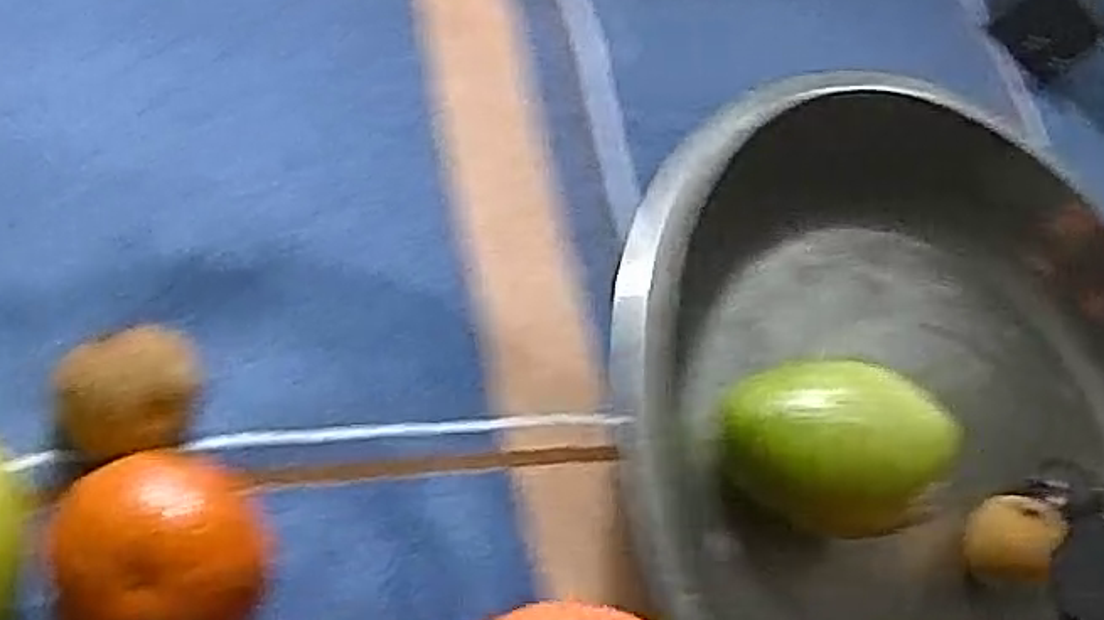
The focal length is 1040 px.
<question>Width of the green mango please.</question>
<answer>Roughly 4.8 centimetres.</answer>
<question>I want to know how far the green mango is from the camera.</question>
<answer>21.1 centimetres.</answer>
